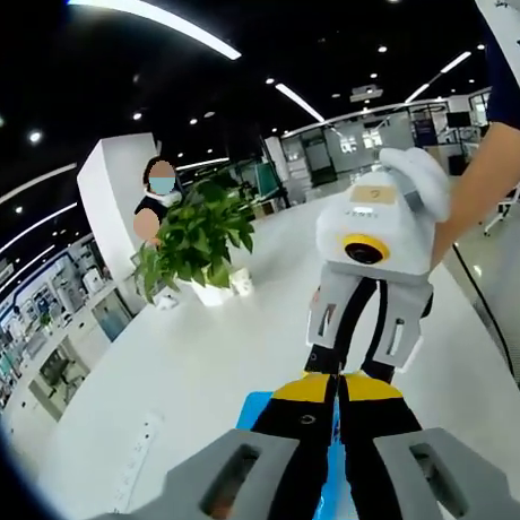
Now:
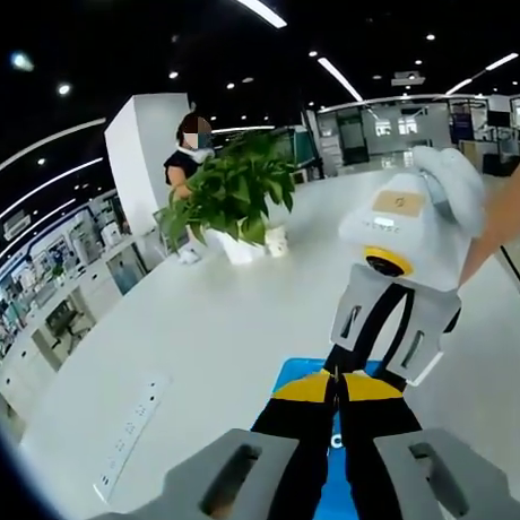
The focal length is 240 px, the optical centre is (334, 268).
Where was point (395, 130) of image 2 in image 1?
[360, 145]
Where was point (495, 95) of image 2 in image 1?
[454, 96]
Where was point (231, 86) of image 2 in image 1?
[194, 122]
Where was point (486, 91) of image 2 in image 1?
[444, 93]
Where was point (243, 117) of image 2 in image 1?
[209, 150]
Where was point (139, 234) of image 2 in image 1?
[120, 279]
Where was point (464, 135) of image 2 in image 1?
[427, 140]
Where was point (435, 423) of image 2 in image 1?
hidden
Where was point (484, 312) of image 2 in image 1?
[432, 329]
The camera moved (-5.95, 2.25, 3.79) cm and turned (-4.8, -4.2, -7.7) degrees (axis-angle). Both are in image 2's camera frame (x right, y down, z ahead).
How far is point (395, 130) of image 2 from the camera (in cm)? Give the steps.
Same point in image 1: (360, 145)
Lens distortion: too large to triangulate
Estimated depth ≈ 502.8 cm
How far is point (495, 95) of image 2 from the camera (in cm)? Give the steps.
Same point in image 1: (454, 96)
Lens distortion: too large to triangulate
Estimated depth ≈ 360.1 cm
